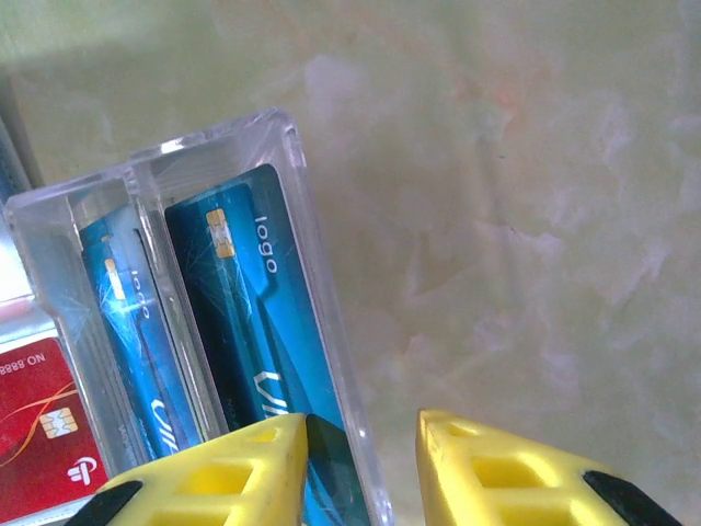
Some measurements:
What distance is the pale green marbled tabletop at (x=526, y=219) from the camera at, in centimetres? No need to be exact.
14 centimeters.
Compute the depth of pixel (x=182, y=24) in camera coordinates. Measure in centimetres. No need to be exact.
13 centimeters.
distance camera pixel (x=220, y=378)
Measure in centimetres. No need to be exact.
10 centimeters.
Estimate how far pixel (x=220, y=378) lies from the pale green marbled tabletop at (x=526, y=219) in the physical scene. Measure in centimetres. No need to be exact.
10 centimeters.
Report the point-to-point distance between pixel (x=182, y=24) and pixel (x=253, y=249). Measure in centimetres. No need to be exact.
9 centimeters.
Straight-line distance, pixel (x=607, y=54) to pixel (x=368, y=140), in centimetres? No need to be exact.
8 centimeters.
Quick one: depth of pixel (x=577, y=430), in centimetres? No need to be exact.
15 centimeters.
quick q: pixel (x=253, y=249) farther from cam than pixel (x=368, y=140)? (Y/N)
N.
